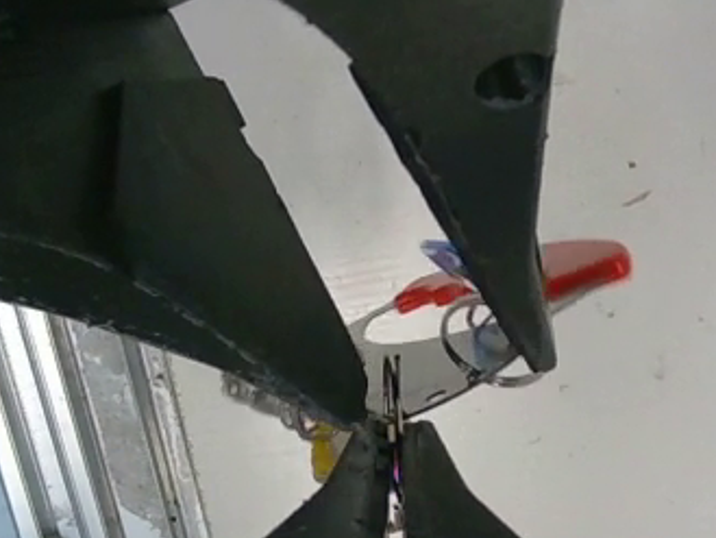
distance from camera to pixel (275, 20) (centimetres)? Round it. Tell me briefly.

Depth: 38 centimetres.

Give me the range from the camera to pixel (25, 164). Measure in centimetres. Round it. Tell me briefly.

Depth: 9 centimetres.

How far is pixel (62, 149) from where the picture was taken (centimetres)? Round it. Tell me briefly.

Maybe 10 centimetres.

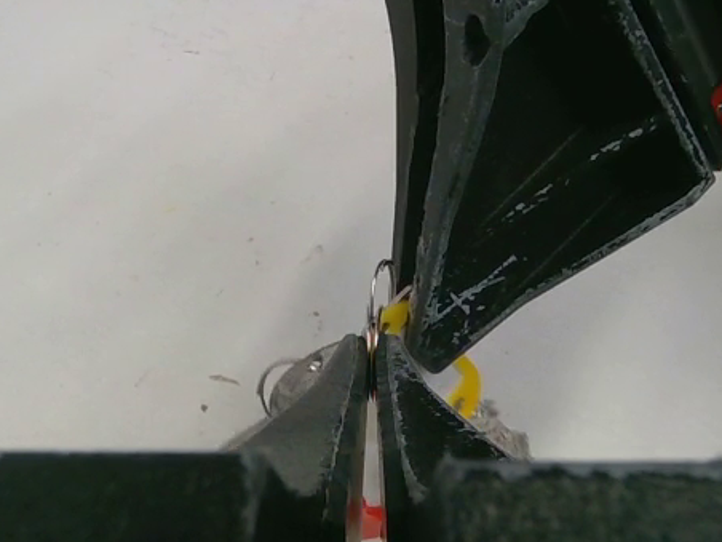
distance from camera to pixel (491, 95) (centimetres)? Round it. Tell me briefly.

Depth: 12 centimetres.

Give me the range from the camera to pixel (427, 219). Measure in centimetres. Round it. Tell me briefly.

Depth: 14 centimetres.

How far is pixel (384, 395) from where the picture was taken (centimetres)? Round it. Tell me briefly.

Maybe 10 centimetres.

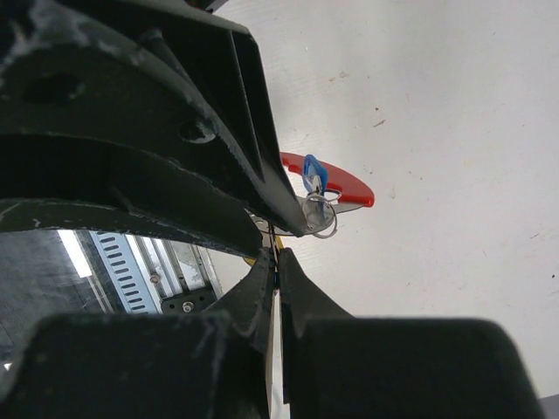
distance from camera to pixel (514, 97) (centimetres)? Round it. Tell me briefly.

Depth: 38 centimetres.

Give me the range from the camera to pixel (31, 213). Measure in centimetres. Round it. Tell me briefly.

Depth: 8 centimetres.

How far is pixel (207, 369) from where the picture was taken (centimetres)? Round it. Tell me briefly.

Maybe 3 centimetres.

